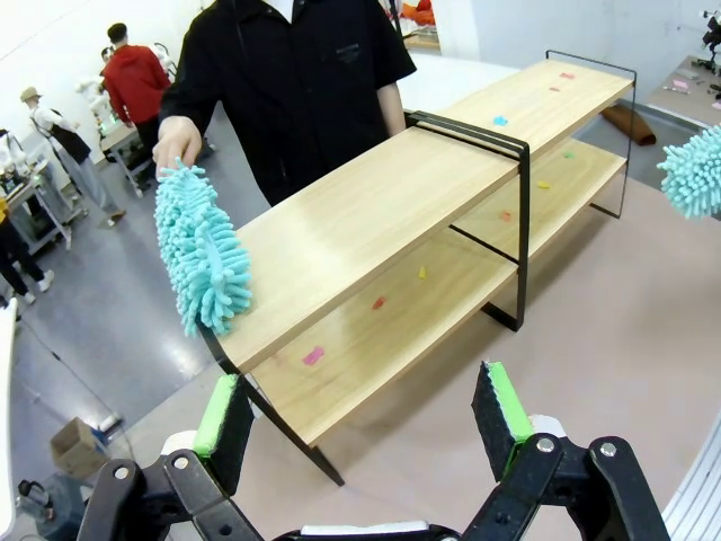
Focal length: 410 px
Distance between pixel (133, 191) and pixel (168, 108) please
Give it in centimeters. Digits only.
384.6
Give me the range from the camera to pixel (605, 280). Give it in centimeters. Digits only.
70.7
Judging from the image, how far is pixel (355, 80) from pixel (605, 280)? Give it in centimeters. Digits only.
61.8
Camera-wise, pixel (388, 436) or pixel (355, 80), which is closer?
pixel (388, 436)
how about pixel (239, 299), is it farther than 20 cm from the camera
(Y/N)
Y
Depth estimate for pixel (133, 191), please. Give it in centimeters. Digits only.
381.0
